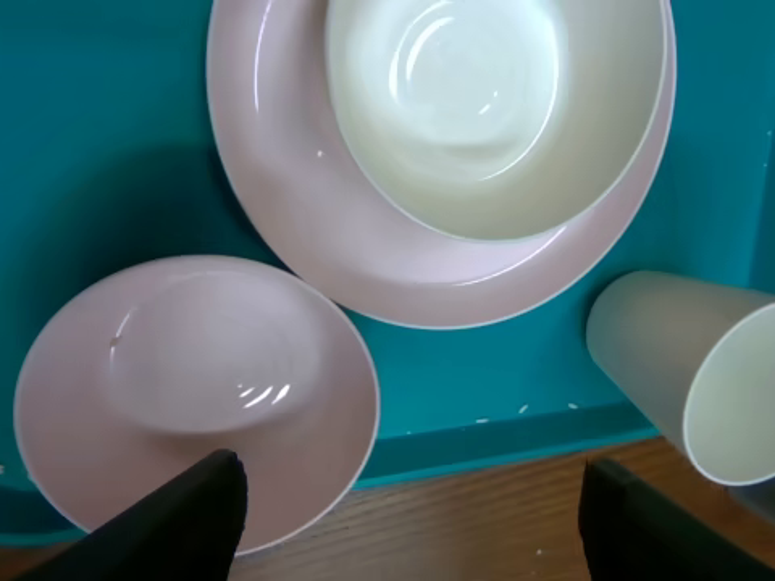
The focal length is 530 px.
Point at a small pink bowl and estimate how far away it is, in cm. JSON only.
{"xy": [196, 388], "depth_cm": 21.5}
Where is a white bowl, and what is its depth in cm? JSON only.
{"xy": [494, 97], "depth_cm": 21.5}
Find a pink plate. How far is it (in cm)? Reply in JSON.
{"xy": [301, 218], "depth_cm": 20.6}
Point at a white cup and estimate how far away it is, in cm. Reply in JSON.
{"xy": [737, 380], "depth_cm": 22.2}
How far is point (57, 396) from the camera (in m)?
0.182
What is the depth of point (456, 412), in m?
0.264
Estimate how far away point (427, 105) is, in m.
0.210
